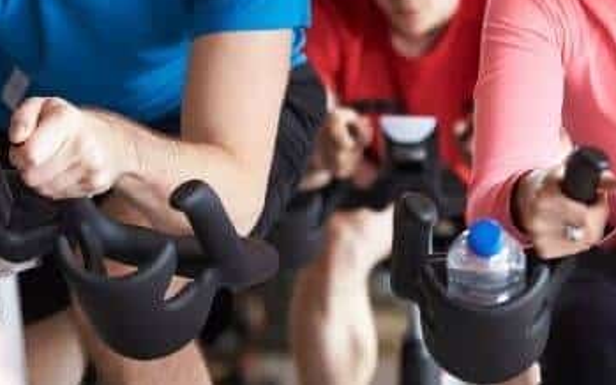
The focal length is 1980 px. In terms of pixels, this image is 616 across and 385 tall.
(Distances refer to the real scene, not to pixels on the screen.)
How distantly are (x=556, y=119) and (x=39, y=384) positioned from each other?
0.78 meters

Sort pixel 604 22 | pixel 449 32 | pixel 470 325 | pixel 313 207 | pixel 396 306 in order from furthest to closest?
pixel 396 306 → pixel 449 32 → pixel 313 207 → pixel 604 22 → pixel 470 325

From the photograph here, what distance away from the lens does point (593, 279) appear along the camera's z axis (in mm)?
2203

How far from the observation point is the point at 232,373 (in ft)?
16.9

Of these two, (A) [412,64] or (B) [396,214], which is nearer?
(B) [396,214]

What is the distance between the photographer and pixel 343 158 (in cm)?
312

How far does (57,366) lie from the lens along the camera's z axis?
2.59m

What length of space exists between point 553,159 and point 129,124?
46 centimetres

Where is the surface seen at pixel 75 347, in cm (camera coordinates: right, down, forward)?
(-31, 21, 264)

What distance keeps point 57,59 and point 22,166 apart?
69cm

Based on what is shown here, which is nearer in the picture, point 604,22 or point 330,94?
point 604,22

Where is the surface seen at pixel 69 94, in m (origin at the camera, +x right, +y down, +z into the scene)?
(-0.31, -0.13, 2.54)

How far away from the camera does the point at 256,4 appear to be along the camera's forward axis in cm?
233

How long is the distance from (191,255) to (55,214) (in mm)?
142

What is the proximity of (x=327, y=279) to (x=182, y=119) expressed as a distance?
51.9 inches

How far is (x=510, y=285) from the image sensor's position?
1882 mm

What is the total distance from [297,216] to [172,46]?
0.50m

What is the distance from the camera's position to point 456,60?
11.6 ft

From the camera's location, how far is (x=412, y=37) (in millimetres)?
3596

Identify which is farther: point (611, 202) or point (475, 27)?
point (475, 27)

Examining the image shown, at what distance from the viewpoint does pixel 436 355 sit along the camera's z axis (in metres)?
1.95

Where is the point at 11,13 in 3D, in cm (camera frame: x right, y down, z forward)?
(-38, -23, 249)

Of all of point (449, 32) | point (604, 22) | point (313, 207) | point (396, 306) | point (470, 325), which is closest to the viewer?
point (470, 325)
